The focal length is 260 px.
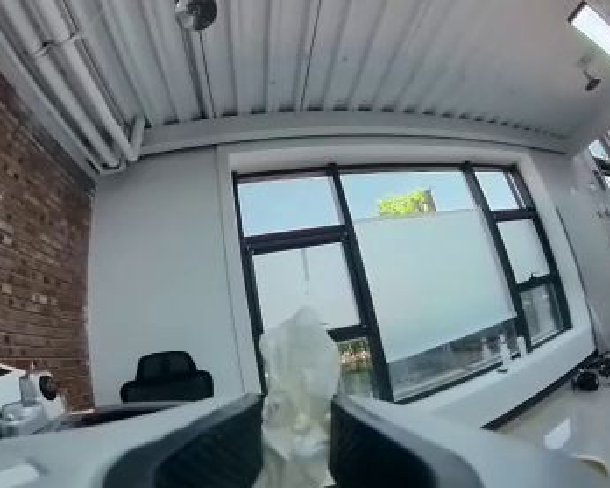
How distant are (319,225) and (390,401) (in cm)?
156.1

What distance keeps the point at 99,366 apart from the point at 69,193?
3.944ft

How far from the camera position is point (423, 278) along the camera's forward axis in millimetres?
2295

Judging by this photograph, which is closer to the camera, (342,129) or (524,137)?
(342,129)

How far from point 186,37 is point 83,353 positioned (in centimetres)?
214.1

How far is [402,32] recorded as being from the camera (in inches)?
61.89

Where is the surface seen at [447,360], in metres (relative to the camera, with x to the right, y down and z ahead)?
(1.295, 1.029, 2.080)

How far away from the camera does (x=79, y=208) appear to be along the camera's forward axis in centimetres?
157.1

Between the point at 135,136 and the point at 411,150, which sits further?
the point at 411,150

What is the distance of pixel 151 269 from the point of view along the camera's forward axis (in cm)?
167.2

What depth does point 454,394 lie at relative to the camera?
1.75m

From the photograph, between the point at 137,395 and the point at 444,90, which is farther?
the point at 444,90

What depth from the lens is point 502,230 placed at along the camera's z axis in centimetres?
263.1

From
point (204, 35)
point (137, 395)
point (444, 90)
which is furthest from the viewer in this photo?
point (444, 90)

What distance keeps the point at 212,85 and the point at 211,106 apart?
7.63 inches

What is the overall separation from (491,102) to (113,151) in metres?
3.51

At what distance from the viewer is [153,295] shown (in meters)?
1.61

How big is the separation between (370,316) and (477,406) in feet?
3.72

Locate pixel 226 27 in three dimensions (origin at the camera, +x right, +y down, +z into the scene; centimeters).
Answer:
(-47.1, -135.4, 136.9)

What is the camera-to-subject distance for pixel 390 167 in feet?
8.66

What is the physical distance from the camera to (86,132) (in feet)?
4.37

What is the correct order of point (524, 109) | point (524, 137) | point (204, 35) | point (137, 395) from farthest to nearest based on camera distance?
1. point (524, 137)
2. point (524, 109)
3. point (204, 35)
4. point (137, 395)

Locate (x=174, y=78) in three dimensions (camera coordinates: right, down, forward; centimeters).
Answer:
(-91.1, -119.0, 161.0)
